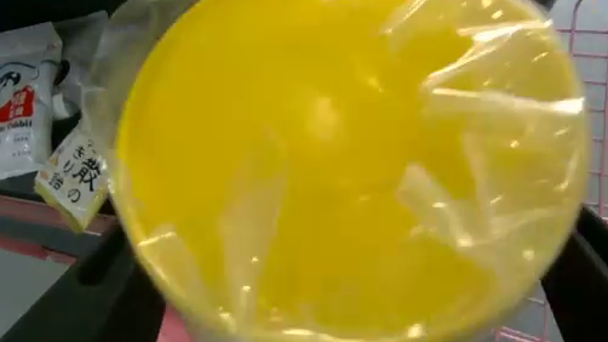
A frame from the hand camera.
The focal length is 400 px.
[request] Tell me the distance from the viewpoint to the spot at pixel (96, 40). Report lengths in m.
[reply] 0.603 m
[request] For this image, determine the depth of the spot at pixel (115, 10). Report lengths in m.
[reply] 0.602 m
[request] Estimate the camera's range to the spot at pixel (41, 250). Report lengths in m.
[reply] 1.067 m
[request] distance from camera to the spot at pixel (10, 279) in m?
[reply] 1.155 m
